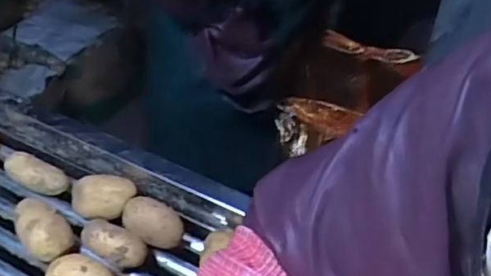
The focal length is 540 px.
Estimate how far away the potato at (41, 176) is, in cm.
61.7
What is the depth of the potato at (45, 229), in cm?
56.2
